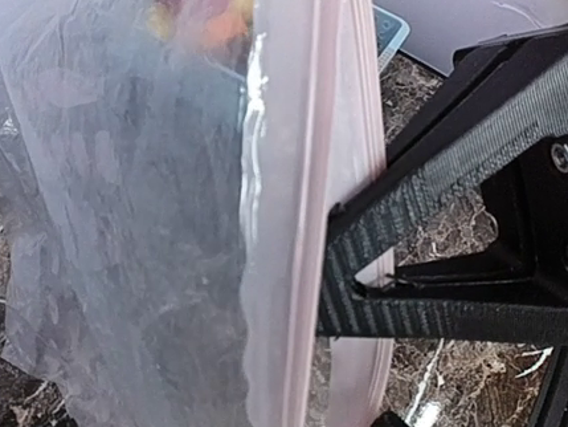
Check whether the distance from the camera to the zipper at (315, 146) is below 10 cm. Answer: yes
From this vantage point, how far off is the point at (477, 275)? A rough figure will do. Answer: 10 cm, roughly.
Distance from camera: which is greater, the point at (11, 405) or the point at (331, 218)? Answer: It's the point at (11, 405).
